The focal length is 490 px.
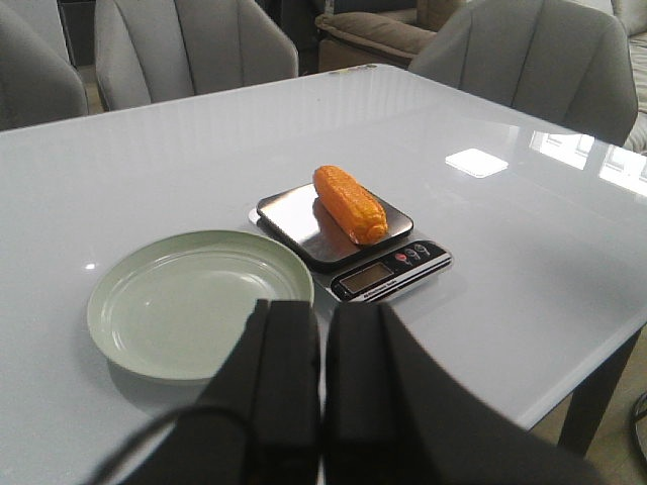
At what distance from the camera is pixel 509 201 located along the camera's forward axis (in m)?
0.67

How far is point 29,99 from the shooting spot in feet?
3.21

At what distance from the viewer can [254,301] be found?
0.47 meters

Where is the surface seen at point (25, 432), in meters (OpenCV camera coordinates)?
(-0.218, 0.155, 0.363)

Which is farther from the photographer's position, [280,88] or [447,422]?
[280,88]

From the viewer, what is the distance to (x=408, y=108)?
94.9cm

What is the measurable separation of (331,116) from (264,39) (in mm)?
431

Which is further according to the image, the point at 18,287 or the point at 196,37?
the point at 196,37

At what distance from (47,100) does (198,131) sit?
0.39m

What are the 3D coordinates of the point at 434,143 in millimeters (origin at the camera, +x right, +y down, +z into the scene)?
(181, -125, 817)

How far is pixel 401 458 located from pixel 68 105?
1.08m

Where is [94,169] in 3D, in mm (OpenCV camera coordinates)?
(-323, -72, 702)

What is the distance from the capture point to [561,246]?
1.933 ft

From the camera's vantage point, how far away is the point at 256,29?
3.969ft

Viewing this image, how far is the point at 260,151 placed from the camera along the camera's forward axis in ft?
2.53

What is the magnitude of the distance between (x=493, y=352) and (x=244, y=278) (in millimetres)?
247

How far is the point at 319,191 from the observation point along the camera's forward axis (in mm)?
553

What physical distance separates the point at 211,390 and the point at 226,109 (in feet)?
2.87

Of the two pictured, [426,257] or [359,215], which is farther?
[426,257]

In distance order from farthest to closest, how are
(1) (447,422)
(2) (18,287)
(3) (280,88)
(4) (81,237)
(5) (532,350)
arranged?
(3) (280,88)
(4) (81,237)
(2) (18,287)
(5) (532,350)
(1) (447,422)

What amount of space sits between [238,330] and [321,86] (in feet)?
2.31

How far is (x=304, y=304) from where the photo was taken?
0.354 ft

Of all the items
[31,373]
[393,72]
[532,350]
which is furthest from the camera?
[393,72]
